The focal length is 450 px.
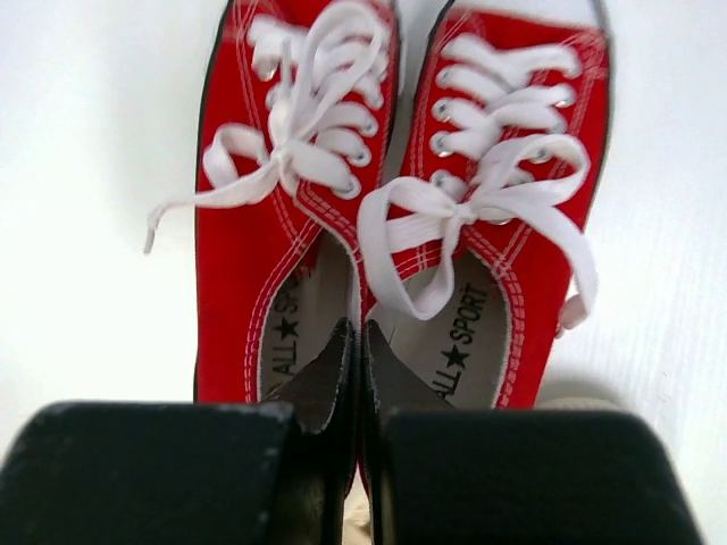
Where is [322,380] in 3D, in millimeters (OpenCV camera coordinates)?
(-9, 22, 90)

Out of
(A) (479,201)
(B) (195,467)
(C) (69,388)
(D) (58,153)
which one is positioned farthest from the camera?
(C) (69,388)

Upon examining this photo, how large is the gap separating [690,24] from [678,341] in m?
0.17

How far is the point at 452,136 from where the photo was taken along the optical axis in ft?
0.59

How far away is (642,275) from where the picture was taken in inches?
9.92

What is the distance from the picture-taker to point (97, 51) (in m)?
0.24

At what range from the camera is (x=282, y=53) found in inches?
7.04

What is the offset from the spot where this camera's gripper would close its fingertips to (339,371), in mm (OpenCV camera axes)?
(-3, 4, -53)

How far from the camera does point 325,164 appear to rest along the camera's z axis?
0.17 metres

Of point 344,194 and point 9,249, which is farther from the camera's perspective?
point 9,249

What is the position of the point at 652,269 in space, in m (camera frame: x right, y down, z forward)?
(0.164, -0.001, 0.251)

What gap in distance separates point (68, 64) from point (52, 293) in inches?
5.32

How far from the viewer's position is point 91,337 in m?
0.28

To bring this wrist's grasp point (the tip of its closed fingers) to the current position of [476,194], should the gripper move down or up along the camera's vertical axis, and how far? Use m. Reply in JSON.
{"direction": "up", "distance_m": 0.047}

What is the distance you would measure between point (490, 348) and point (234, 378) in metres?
0.10

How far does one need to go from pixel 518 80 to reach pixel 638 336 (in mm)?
169

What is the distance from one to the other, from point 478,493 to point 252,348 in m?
0.14

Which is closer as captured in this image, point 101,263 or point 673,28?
point 673,28

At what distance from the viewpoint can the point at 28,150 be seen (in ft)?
0.84

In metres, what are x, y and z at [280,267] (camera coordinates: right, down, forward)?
(-0.031, -0.002, 0.164)

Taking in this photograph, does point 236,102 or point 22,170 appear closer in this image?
point 236,102

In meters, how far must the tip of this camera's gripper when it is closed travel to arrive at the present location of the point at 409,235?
0.04

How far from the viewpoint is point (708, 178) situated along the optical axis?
0.786ft

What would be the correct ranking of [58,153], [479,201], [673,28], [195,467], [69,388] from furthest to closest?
1. [69,388]
2. [58,153]
3. [673,28]
4. [479,201]
5. [195,467]

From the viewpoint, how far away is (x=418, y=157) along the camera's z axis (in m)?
0.18

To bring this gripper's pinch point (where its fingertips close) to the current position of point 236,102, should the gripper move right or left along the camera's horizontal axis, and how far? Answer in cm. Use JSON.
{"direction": "left", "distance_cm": 5.0}
